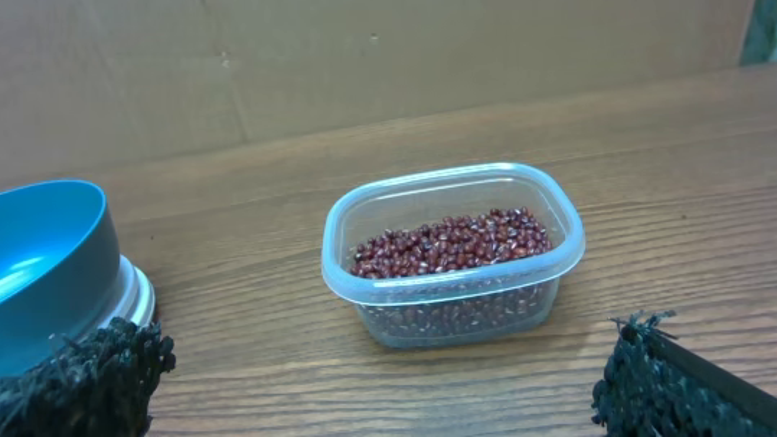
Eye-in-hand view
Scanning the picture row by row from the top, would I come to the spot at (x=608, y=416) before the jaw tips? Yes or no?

No.

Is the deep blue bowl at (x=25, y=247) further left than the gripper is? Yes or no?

Yes

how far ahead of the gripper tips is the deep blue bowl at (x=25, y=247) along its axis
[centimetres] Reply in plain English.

Along the gripper's pointing direction, the deep blue bowl at (x=25, y=247) lies ahead of the fingertips by 24.0 cm.

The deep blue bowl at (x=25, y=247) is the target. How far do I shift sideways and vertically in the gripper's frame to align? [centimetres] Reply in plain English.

The alignment correction needed for the deep blue bowl at (x=25, y=247) in the gripper's frame is 29.3 cm left and 13.6 cm down.

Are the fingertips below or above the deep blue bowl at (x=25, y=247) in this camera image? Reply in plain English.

In the camera image, the fingertips are below the deep blue bowl at (x=25, y=247).

